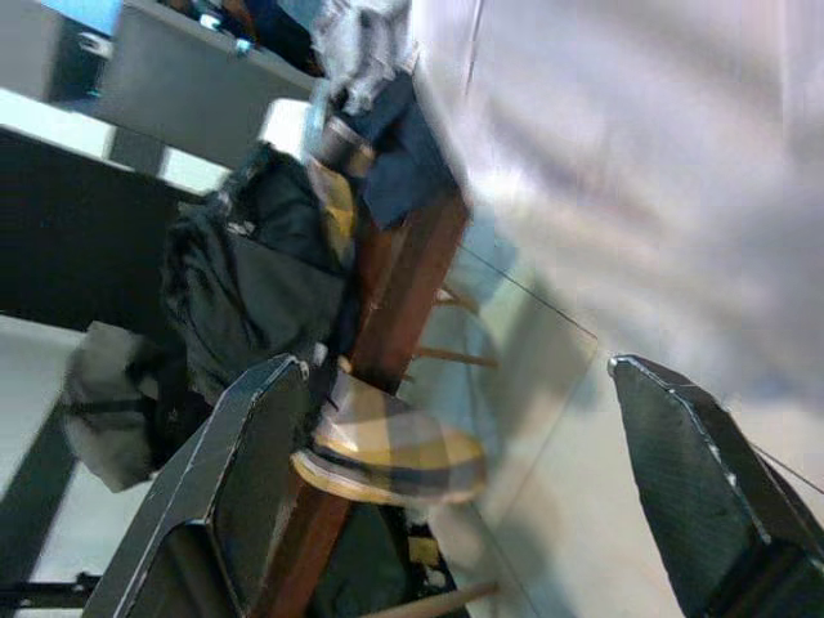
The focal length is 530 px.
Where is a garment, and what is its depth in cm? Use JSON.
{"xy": [379, 451], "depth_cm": 58.1}
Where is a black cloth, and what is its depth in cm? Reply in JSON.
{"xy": [252, 276], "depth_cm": 59.9}
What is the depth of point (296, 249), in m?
0.603
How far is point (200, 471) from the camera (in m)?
0.072
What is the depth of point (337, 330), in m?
0.572
